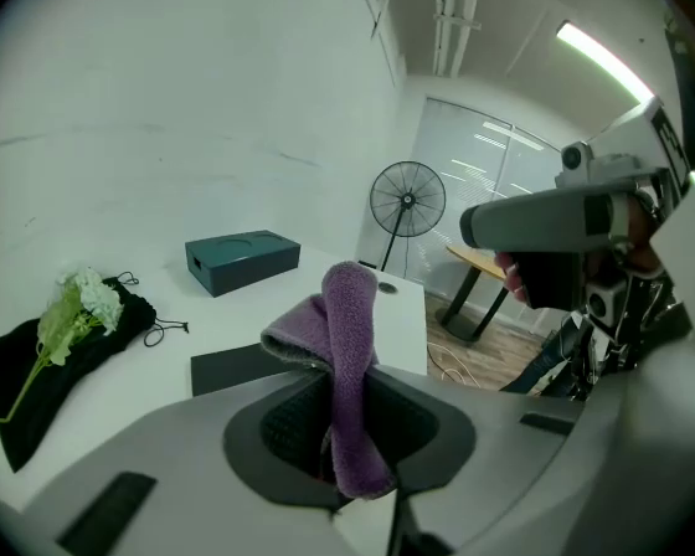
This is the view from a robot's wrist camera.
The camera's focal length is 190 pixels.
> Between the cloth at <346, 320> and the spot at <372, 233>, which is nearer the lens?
The cloth at <346, 320>.
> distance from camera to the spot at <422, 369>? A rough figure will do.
29 centimetres.
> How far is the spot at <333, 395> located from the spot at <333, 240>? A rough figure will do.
134 centimetres.
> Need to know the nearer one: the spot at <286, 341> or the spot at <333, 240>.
The spot at <286, 341>.
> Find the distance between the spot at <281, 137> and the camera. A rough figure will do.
53 centimetres.
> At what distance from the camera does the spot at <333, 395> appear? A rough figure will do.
10 centimetres.
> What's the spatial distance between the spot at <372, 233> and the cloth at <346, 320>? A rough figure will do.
234 centimetres.
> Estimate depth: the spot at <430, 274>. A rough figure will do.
236 centimetres.
